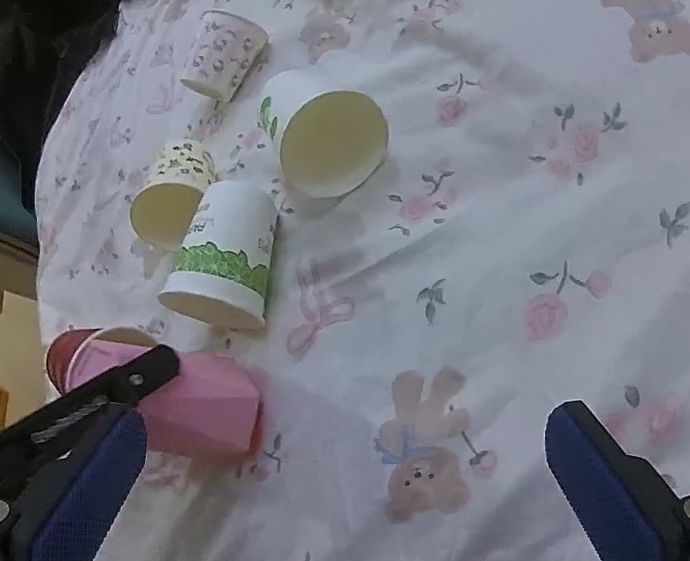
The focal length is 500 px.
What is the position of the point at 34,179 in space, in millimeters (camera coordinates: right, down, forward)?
(-479, -153, 645)

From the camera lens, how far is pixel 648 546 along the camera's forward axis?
6.1cm

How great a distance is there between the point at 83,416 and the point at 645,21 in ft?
1.076

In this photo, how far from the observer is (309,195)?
1.084 feet

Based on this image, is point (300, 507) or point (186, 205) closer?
point (300, 507)

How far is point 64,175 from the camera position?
58.0 centimetres

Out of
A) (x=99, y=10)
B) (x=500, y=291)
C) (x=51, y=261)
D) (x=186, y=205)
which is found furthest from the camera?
(x=99, y=10)

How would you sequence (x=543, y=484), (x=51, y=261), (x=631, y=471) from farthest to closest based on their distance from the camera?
(x=51, y=261), (x=543, y=484), (x=631, y=471)

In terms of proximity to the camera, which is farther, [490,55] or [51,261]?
[51,261]

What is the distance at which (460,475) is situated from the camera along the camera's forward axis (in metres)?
0.213

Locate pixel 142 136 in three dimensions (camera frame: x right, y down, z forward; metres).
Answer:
(-0.225, -0.159, 0.500)

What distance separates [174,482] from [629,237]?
32.1 cm

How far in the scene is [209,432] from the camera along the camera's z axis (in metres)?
0.258

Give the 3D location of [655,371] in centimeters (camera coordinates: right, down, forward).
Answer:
(12.8, 3.8, 17.4)

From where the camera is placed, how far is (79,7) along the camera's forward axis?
2.962 feet

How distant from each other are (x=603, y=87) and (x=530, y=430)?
0.579 feet

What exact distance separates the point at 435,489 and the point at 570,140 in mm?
186

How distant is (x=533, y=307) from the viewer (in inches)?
8.69

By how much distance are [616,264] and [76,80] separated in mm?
887

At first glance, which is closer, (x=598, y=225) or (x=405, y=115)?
(x=598, y=225)

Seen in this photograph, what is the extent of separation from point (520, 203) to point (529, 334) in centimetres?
6.8

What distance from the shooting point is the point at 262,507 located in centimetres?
27.3

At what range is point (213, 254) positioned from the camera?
284mm
